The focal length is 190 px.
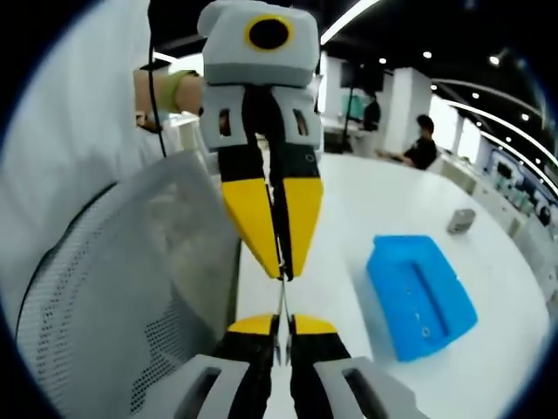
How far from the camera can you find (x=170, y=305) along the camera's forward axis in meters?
0.16

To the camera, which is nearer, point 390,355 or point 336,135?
point 390,355

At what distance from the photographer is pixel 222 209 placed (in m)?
0.26

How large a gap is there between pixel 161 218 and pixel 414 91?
4317 millimetres

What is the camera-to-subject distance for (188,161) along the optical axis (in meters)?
0.21

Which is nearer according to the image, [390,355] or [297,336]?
[297,336]

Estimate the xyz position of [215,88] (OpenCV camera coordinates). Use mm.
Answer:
(-45, -91, 95)

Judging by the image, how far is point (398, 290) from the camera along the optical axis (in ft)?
0.53

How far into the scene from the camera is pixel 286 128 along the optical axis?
0.310 feet

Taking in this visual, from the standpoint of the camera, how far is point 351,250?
278mm

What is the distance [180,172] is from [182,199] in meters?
0.04

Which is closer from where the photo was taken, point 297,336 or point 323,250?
point 297,336

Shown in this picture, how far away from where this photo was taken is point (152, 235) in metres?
0.17

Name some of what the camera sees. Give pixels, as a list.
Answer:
- mesh chair (131, 278)
- thin metal tweezers (281, 301)

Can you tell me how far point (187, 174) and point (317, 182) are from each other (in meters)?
0.19

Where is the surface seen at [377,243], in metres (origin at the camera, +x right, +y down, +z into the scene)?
(0.123, 0.025, 0.214)

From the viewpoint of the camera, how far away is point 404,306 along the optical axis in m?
0.15

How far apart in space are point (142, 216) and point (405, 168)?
3.271ft
